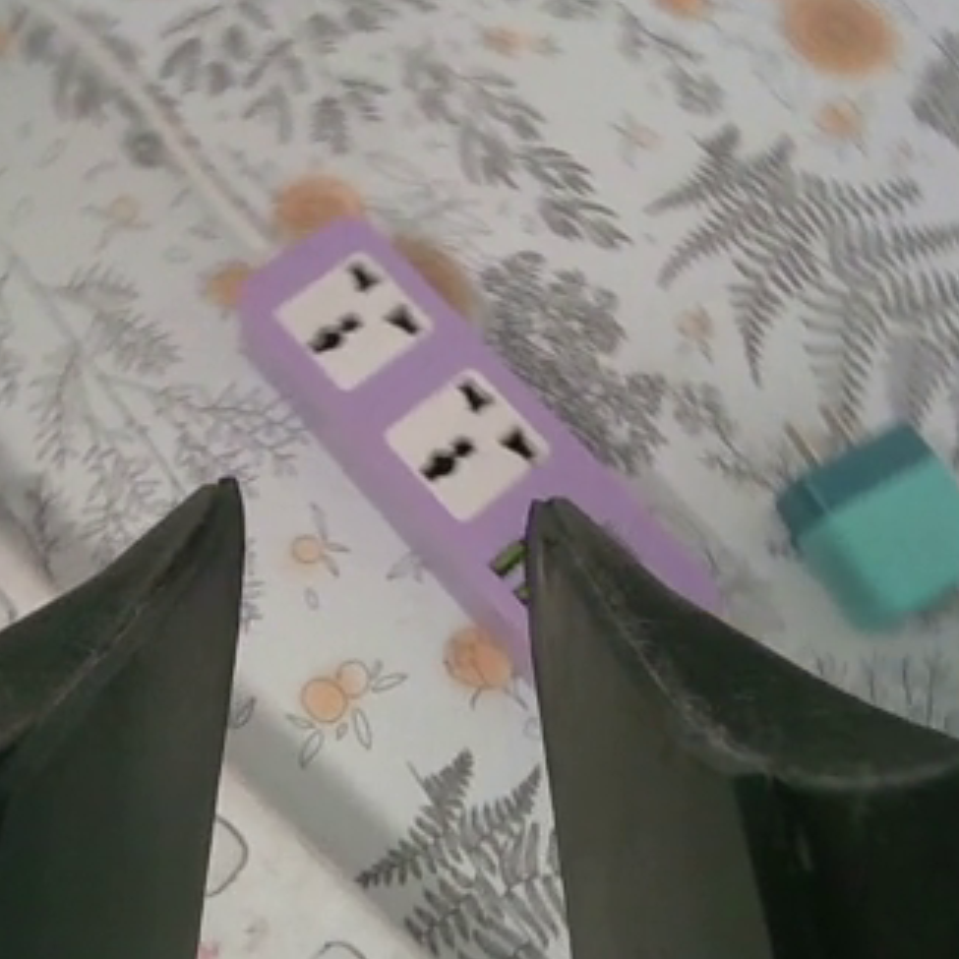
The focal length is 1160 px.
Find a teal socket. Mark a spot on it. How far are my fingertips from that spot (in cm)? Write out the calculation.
Where the fingertips would meet: at (381, 519), depth ≈ 14.9 cm
Teal socket: at (892, 535), depth ≈ 31.3 cm
Forward = object depth - fingertip depth = 31.3 - 14.9 = 16.4 cm
Right of the fingertips ≈ 13.6 cm
Down from the fingertips ≈ 2.6 cm
Distance = √(forward² + right² + down²) = √(16.4² + 13.6² + 2.6²) = 21.5 cm
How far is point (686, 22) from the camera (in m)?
0.424
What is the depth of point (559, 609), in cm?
11.6
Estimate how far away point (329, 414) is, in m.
0.323
